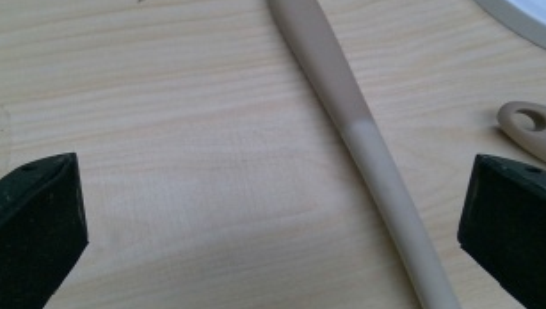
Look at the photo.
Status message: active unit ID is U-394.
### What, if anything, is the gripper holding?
The gripper is open and isn't holding anything.

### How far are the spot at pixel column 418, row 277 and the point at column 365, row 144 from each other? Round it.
6 cm

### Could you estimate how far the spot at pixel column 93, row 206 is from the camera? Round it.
17 cm

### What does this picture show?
A long greyish-beige handle lies across a light wood-grain surface between two dark gripper fingers, with part of another beige handle with a hole at the right and the edge of a white curved object at the top right.

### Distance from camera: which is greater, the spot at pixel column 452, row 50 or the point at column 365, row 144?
The spot at pixel column 452, row 50

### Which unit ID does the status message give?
U-394

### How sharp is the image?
It is rather soft and slightly blurry, with little fine detail.

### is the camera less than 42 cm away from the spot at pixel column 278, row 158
Yes

